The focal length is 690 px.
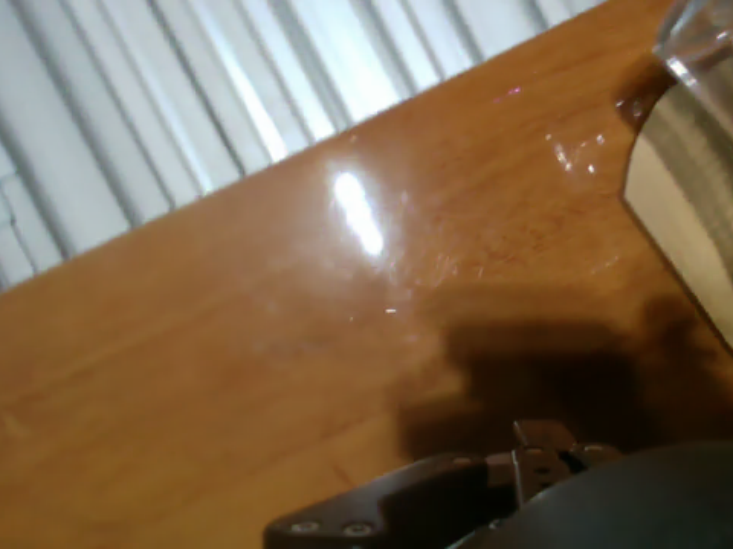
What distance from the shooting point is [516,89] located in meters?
0.413

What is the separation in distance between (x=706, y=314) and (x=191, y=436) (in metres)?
0.317

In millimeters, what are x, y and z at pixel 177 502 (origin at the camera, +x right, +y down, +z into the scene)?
(-112, 136, 423)

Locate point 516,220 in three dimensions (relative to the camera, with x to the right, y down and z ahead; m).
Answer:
(0.091, -0.033, 0.413)

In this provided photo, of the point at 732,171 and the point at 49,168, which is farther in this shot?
the point at 49,168

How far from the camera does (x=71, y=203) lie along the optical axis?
1.403ft

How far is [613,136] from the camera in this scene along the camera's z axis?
1.344 ft

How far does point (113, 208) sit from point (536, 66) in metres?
0.267

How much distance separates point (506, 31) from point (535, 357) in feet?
0.655

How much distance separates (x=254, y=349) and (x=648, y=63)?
295mm

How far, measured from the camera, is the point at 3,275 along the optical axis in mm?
429

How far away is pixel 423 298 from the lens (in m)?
0.416

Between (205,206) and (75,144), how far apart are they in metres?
0.085

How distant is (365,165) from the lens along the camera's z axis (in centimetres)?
41.8

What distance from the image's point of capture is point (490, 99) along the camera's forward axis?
1.357ft

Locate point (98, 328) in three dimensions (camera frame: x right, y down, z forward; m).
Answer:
(-0.158, 0.032, 0.425)

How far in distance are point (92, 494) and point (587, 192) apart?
34.6cm

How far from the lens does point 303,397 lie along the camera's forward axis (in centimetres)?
41.9

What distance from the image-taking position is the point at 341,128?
1.379 ft
